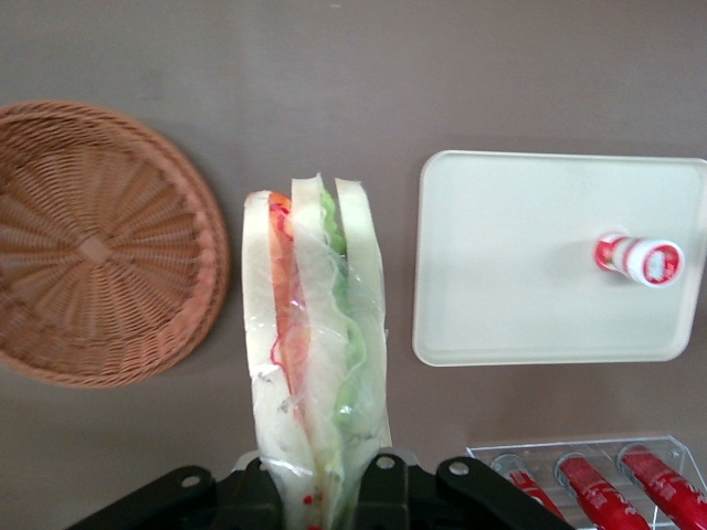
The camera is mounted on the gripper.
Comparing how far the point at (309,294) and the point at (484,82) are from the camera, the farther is the point at (484,82).
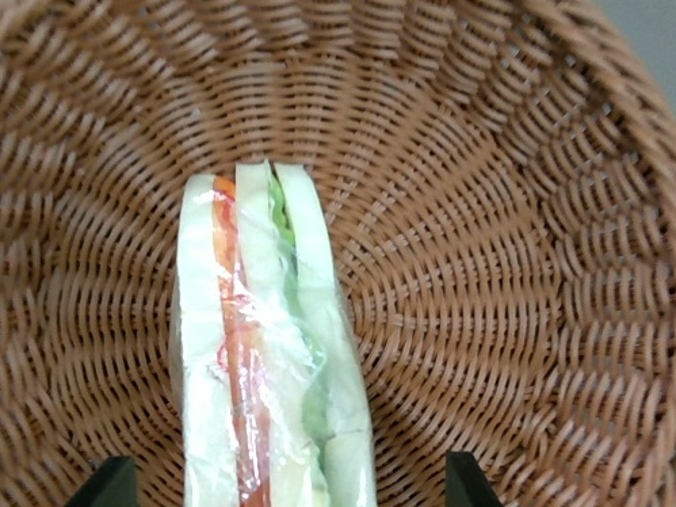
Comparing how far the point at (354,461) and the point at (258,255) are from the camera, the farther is the point at (258,255).
